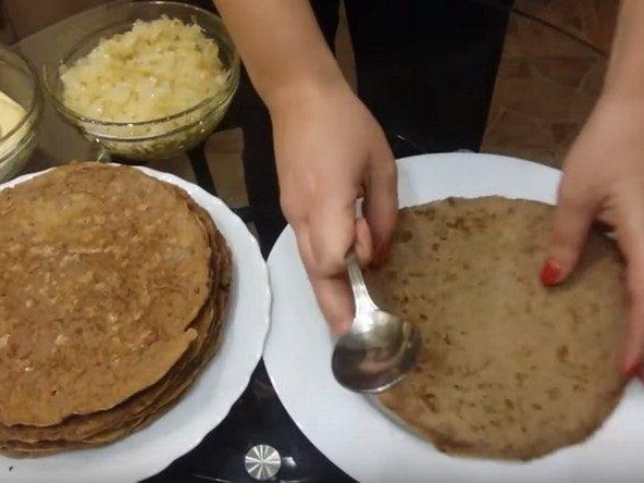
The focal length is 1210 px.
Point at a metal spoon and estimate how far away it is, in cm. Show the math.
Position in the image: (373, 343)
Opposite edges: (357, 257), (379, 392)
Span in pixels = √((379 − 357)² + (392 − 257)²) = 137 px
Physical span ≈ 8.4 cm
Distance = focal length × physical span / span in pixels = 1210 × 8.4 / 137 = 74.2 cm
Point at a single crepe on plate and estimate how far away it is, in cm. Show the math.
Position in the image: (502, 330)
Opposite edges: (432, 203), (565, 445)
Span in pixels = √((565 − 432)² + (445 − 203)²) = 276 px
Physical span ≈ 17.6 cm
Distance = focal length × physical span / span in pixels = 1210 × 17.6 / 276 = 77.2 cm
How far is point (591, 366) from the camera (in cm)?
76.0
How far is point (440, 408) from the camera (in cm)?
75.2
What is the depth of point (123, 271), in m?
0.797
